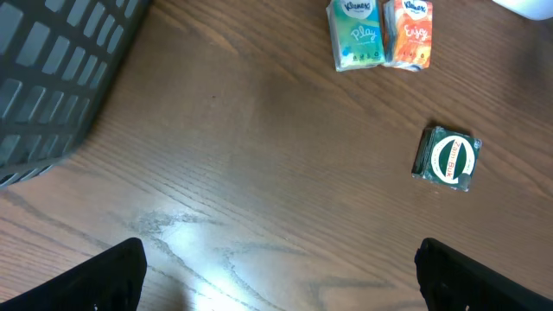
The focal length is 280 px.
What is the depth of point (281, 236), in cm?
32.9
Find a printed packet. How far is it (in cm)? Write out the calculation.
Location: (408, 13)
Edges: (386, 35), (431, 35)
Apparent size = 431 − 386 = 45 px
Real size ≈ 5.1 cm
Depth = focal length × real size / apparent size = 280 × 5.1 / 45 = 31.7 cm
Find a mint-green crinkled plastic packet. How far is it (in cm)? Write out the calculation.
Location: (354, 16)
Edges: (330, 36), (380, 30)
Apparent size = √((380 − 330)² + (36 − 30)²) = 50 px
Real size ≈ 5.3 cm
Depth = focal length × real size / apparent size = 280 × 5.3 / 50 = 29.7 cm
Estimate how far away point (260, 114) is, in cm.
32.1
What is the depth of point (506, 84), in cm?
35.6
